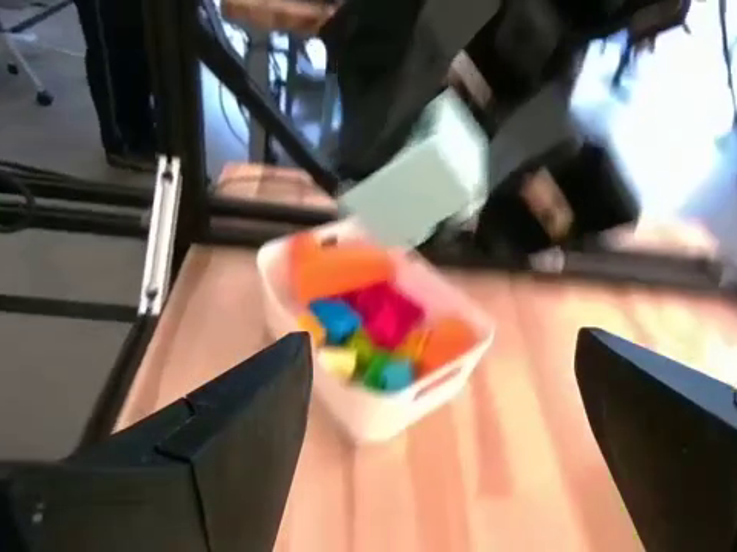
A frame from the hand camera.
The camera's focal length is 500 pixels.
I want to know how far pixel (665, 331) is from the camera. Tell me briefly.

Around 58.0 cm.

What's the depth of pixel (399, 451) in this frame? Tell me briefly.

41.7 cm.

So how far away from us is pixel (719, 374) in this picture? Tell me briefly.

It's roughly 53.7 cm from the lens.

If you stretched a string from pixel (708, 356) straight to pixel (696, 190), how long would it be? Tell me briefly.

approx 285.6 cm

Of the two, pixel (696, 190) and pixel (65, 229), which is closest to the camera? Tell me briefly.

Pixel (65, 229) is nearer the lens.

Please determine how far apart pixel (665, 331) and pixel (719, 374) are. Tell me briefly.

7.3 cm

